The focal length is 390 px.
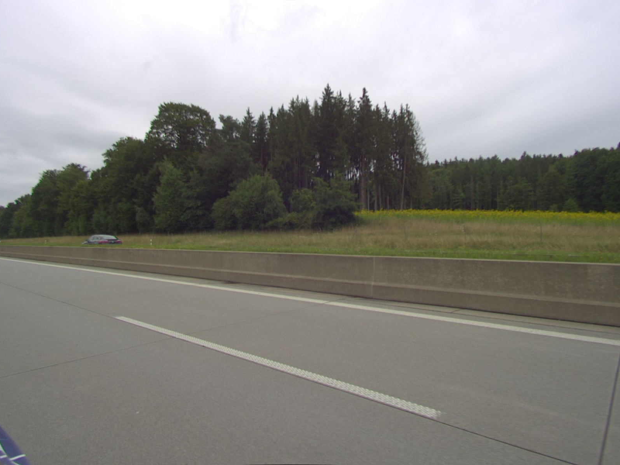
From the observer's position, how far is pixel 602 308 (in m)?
6.51

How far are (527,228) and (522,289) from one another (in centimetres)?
3151

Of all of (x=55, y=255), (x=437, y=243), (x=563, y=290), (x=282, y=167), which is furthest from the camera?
(x=282, y=167)

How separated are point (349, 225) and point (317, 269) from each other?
41.5 meters

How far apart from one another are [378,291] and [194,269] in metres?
7.68

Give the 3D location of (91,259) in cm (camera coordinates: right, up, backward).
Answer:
(-1187, -140, -2042)

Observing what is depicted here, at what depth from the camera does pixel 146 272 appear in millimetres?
16222

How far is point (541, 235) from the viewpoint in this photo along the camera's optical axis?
109 feet

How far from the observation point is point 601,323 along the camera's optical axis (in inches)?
256

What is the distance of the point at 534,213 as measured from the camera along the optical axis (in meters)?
49.7

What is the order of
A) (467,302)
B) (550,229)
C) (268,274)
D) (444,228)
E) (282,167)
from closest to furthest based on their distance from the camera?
(467,302) → (268,274) → (550,229) → (444,228) → (282,167)

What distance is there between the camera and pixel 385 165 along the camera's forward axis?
7145cm

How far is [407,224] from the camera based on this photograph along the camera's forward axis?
48321 mm

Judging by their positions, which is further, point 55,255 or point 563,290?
point 55,255

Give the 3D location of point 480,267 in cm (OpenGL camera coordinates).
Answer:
(334, -66, -777)

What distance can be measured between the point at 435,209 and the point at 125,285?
151ft

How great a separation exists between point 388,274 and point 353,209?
42.8 m

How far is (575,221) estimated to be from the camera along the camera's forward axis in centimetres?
4144

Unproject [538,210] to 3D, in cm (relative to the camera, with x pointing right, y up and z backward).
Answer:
(2835, 265, -4950)

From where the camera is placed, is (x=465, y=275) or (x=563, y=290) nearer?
(x=563, y=290)

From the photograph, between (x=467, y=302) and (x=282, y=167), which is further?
(x=282, y=167)

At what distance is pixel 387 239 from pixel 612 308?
2860 cm

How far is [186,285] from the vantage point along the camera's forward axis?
1154 cm
